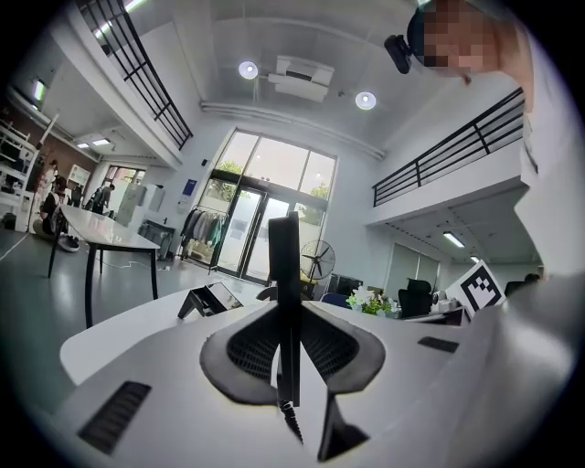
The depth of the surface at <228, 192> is 11.8 ft.
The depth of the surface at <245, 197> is 11.9 ft.
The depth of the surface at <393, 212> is 8.9 ft.
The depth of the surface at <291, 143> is 13.3 ft.
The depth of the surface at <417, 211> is 7.1 ft.
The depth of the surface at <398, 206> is 8.6 ft.
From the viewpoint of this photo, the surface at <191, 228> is 9.2 ft away.
